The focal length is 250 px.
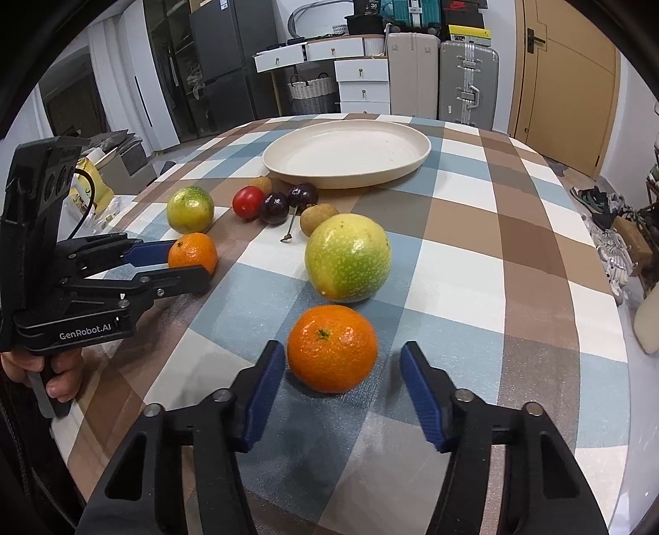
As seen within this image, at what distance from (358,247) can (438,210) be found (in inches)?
4.83

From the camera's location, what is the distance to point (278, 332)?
0.472ft

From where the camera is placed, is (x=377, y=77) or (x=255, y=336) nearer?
(x=255, y=336)

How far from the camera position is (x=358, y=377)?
4.07 inches

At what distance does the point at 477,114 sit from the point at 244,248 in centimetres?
154.7

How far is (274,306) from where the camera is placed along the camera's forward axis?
0.156 meters

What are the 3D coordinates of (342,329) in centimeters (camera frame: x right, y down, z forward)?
(0.1, 1.8, 10.4)

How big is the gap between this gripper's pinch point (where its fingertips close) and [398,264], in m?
0.073

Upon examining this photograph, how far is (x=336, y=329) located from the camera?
0.103m

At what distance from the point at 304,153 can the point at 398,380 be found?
298mm

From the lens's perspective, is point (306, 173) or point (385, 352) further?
point (306, 173)

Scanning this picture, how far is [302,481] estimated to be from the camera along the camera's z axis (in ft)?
0.299

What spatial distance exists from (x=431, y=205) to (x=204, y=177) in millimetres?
320

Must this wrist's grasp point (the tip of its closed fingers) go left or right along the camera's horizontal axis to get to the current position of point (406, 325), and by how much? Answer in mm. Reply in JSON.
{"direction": "right", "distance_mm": 36}

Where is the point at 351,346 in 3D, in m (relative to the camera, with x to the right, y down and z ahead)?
(0.004, 0.025, 0.101)

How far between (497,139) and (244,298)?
0.463m

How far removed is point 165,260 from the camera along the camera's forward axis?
0.170 meters

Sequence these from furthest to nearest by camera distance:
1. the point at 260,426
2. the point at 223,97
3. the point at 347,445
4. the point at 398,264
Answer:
the point at 223,97, the point at 398,264, the point at 347,445, the point at 260,426

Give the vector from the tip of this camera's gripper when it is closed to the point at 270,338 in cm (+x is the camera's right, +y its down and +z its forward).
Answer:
(-4.3, -0.5, 1.3)

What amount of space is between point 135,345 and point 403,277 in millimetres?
208

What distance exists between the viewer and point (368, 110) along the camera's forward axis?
135.5 centimetres

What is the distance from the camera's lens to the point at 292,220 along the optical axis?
0.680 ft

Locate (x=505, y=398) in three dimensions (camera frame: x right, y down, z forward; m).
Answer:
(0.086, 0.060, 0.103)

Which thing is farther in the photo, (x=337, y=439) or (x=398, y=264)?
(x=398, y=264)

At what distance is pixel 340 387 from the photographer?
0.337 ft

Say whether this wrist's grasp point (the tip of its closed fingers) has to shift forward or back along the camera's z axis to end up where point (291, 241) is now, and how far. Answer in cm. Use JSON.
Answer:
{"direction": "forward", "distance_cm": 6.4}

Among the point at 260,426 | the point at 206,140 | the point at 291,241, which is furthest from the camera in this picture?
the point at 206,140
